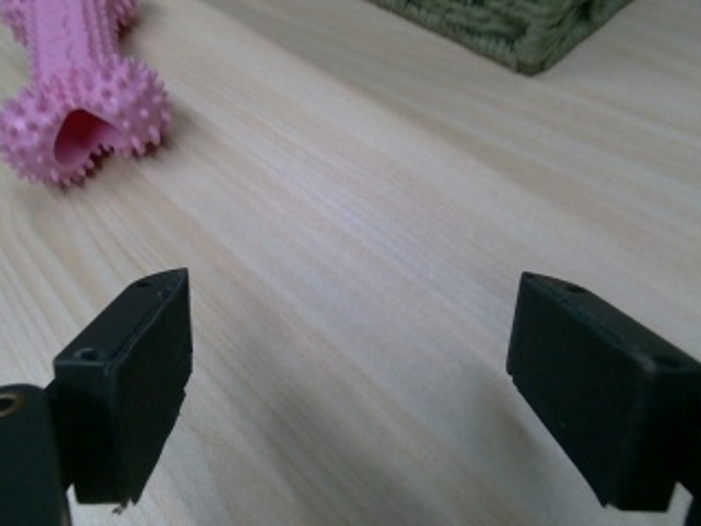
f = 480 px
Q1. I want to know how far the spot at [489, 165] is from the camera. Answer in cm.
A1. The spot at [489, 165] sits about 15.2 cm away.

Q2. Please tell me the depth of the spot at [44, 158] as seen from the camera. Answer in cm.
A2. 14.1 cm or so.

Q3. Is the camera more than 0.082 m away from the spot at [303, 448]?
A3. yes

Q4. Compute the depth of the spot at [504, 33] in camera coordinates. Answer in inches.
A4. Close to 6.5 in.

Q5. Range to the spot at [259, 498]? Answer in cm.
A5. Its depth is about 10.8 cm.

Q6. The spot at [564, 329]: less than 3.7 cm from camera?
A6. no

